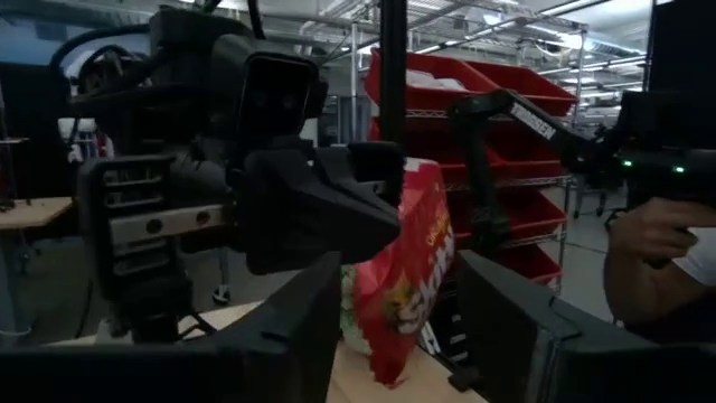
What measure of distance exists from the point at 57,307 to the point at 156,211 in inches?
114.96

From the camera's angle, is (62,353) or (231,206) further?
(231,206)

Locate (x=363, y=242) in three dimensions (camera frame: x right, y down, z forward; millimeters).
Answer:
(1, 16, 157)

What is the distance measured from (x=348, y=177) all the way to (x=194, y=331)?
1.602ft

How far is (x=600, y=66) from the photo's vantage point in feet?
13.721

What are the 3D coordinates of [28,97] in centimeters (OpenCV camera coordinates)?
(-250.1, -80.4, 270.2)

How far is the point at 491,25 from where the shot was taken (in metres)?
4.390

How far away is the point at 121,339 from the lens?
536 mm

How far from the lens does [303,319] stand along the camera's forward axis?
0.066 meters

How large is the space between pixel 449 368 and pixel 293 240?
1.414 feet

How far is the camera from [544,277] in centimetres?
215.5

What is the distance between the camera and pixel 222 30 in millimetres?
227

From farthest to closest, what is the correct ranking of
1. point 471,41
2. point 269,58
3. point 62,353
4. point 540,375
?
point 471,41, point 269,58, point 540,375, point 62,353

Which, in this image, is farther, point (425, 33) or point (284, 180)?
point (425, 33)

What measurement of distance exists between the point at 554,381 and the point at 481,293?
2.8cm

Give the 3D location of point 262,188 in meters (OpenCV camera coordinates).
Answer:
(-0.045, -0.007, 0.166)

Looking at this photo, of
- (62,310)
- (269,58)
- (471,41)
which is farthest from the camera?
(471,41)

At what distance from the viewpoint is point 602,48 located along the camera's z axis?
4212mm

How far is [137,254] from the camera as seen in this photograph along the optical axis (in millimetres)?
155

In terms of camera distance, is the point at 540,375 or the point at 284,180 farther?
the point at 284,180

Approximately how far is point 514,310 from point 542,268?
94.16 inches

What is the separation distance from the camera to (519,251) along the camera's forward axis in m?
2.165

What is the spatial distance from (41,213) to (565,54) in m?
5.148
